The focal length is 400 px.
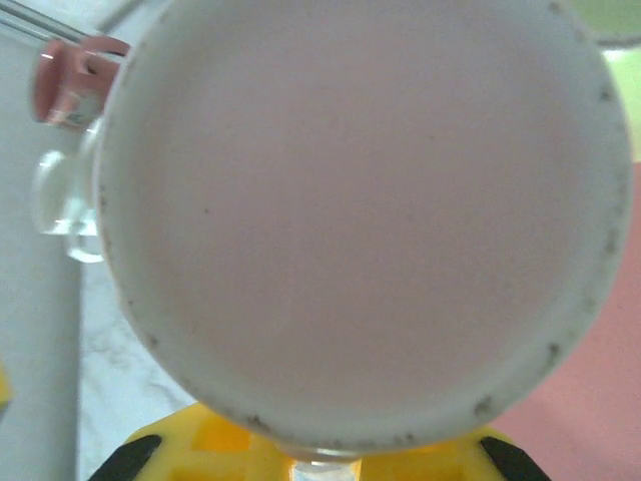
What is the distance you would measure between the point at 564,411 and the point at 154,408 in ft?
1.35

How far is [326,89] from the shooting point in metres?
0.06

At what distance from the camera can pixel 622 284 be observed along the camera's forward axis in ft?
0.65

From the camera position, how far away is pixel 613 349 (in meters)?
0.20

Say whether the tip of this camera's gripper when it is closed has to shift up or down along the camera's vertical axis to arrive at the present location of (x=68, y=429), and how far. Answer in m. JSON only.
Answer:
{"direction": "down", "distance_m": 0.242}

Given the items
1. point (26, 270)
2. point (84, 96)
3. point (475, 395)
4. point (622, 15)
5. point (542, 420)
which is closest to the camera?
point (475, 395)

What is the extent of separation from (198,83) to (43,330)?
665mm

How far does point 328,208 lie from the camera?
59mm

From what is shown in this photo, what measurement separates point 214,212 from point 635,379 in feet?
0.75

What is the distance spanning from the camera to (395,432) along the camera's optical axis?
5.0cm

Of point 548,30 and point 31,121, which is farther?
point 31,121

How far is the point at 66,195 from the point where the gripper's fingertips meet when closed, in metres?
0.38

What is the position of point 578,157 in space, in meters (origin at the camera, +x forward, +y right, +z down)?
(0.055, 0.036, -0.012)

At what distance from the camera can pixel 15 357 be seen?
21.55 inches

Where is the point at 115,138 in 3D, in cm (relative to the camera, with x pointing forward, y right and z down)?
(6.0, -3.1, -1.6)

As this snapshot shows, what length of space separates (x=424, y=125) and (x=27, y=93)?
744 millimetres

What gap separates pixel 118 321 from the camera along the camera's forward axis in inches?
20.13

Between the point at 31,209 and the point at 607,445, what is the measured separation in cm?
71.0

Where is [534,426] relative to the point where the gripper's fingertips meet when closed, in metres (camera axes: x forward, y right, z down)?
(0.124, 0.118, 0.066)

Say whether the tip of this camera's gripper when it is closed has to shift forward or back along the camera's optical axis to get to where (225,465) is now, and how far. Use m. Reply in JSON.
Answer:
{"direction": "back", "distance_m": 0.036}

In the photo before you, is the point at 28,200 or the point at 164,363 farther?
the point at 28,200

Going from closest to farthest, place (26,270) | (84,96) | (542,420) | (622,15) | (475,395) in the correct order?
(475,395) < (622,15) < (542,420) < (84,96) < (26,270)

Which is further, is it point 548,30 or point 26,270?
point 26,270

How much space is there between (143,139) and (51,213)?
1.354 ft

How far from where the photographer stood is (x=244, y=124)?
0.06m

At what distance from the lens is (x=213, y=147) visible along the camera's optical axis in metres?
0.06

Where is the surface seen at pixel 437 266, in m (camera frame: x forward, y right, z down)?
(0.056, 0.017, 0.003)
